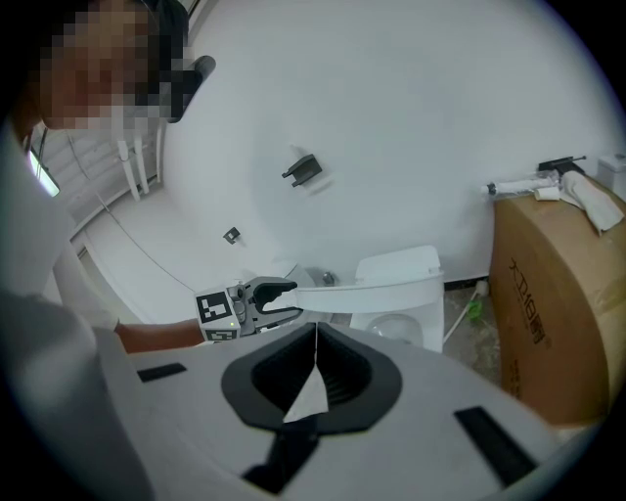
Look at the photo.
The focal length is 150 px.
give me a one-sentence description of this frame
A fisheye wrist-camera view of a small white-walled room with a toilet, a person at the left whose arm reaches toward a second gripper, and a large cardboard box on the right, with the camera's own black gripper jaws in the foreground.
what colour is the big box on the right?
It's brown.
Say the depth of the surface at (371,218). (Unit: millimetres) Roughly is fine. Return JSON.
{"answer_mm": 752}
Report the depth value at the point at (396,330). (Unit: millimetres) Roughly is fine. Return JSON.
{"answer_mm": 437}
